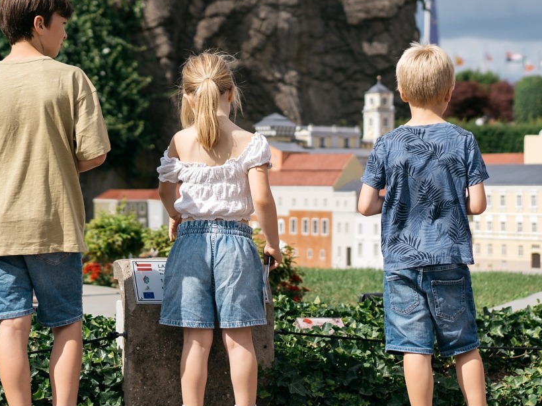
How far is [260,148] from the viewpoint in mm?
4022

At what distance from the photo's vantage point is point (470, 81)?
52139 millimetres

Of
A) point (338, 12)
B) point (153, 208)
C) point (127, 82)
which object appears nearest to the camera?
point (153, 208)

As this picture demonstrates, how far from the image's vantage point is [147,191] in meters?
22.0

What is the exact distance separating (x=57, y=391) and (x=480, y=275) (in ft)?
39.0

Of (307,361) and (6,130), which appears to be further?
(307,361)

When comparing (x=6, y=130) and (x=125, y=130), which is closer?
(x=6, y=130)

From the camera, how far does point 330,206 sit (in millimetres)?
21270

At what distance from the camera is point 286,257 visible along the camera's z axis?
9.51 meters

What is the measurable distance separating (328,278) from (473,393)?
31.7ft

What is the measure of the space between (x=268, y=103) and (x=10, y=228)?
1030 inches

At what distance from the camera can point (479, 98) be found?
51270 millimetres

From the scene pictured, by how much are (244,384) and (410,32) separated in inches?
1113

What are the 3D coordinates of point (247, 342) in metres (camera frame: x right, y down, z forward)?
(-0.10, 0.61, 4.04)

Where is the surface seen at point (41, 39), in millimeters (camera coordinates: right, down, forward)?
(-990, -706, 3875)

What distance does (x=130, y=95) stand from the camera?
2491cm

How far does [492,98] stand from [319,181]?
33222 mm

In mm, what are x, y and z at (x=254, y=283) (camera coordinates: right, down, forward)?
(-73, 353, 4047)

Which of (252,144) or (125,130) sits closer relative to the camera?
(252,144)

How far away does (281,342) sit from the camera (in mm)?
5077

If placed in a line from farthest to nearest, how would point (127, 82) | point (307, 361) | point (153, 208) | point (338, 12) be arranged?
point (338, 12) → point (127, 82) → point (153, 208) → point (307, 361)

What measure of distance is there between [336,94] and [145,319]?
88.6 feet

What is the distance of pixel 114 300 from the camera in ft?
31.8
